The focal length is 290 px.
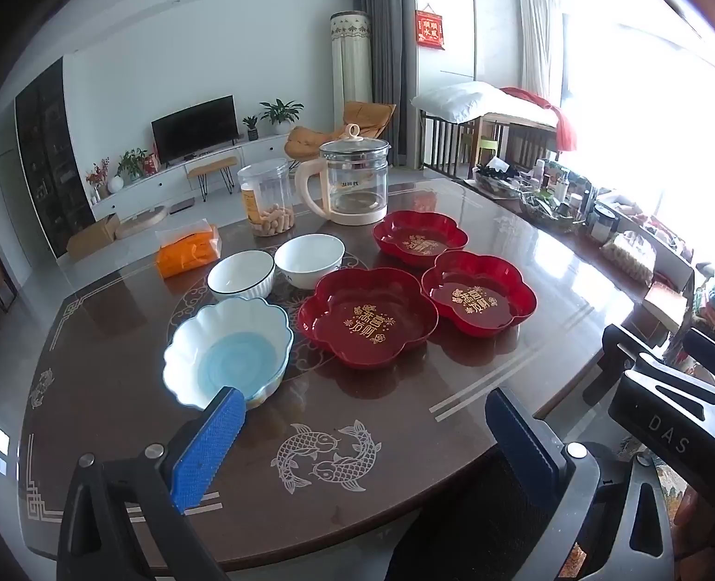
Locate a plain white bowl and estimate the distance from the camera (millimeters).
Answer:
[310,260], 489 millimeters

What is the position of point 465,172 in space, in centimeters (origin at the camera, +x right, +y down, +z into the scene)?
(95.9, -108.1, 229.6)

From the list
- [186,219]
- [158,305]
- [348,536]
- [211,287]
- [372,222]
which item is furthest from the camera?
[186,219]

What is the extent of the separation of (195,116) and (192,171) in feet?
1.951

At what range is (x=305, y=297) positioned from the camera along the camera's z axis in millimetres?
454

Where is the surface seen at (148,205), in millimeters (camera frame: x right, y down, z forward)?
(-2130, -899, 2240)

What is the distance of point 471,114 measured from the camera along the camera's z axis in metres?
1.560

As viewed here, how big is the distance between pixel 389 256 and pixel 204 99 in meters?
2.882

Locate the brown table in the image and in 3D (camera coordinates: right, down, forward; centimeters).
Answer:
[406,433], at (5.3, 15.4, 27.8)

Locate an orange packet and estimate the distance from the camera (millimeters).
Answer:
[188,250], 525 millimeters

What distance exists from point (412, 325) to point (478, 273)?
17.6 centimetres

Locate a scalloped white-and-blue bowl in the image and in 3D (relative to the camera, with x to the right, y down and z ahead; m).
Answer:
[228, 350], at (-0.180, 0.081, 0.362)

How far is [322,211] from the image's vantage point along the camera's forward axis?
0.632 metres

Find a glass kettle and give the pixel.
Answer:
[353,181]

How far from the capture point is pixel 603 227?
0.670 m

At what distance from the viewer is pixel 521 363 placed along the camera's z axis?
333mm

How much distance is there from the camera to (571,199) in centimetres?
81.6

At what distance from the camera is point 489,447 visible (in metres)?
0.252

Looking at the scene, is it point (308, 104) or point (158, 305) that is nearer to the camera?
point (158, 305)

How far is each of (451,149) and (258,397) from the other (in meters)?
2.538

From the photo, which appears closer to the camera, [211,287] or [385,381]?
[385,381]

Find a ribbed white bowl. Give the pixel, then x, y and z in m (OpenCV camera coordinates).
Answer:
(242, 275), at (-0.195, -0.027, 0.457)

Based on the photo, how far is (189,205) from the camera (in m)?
2.308
